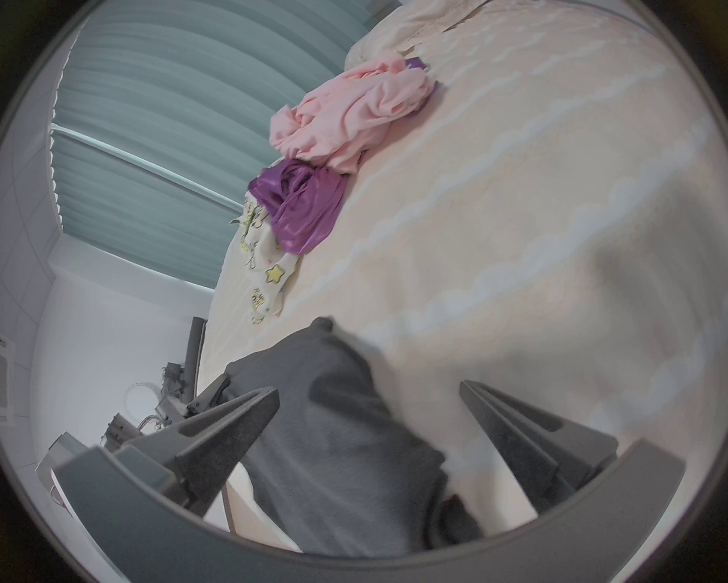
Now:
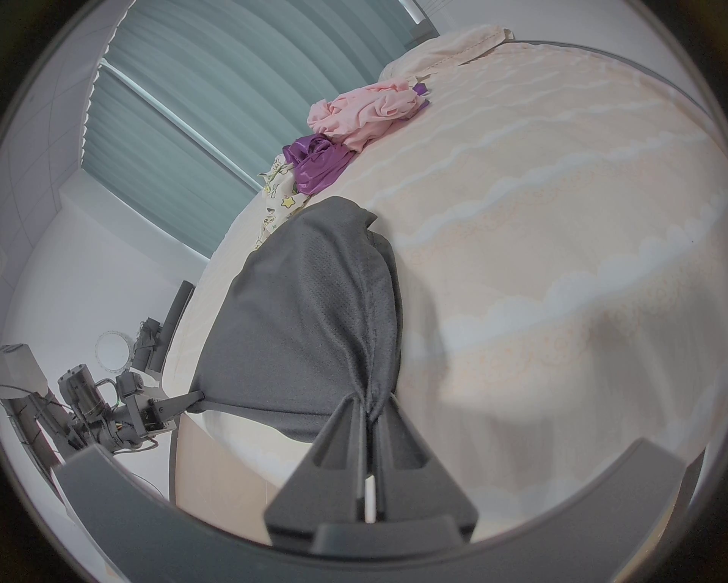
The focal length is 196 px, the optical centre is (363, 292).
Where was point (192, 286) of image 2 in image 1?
[203, 320]
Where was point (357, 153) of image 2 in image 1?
[352, 176]
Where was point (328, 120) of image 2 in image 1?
[298, 135]
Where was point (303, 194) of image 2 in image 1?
[292, 254]
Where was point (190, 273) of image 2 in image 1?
[198, 308]
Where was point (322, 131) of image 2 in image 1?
[294, 154]
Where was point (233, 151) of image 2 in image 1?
[209, 179]
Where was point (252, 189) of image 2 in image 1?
[239, 212]
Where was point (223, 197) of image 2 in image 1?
[212, 227]
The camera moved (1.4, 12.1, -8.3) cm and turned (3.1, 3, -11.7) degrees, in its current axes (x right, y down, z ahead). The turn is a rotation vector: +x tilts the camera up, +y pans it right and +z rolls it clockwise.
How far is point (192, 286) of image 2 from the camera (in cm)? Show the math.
In image 1: (203, 320)
Lens distortion: too large to triangulate
Depth by eye ≈ 208.1 cm
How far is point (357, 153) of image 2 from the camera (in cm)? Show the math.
In image 1: (352, 176)
Lens distortion: too large to triangulate
Depth by eye ≈ 32.0 cm
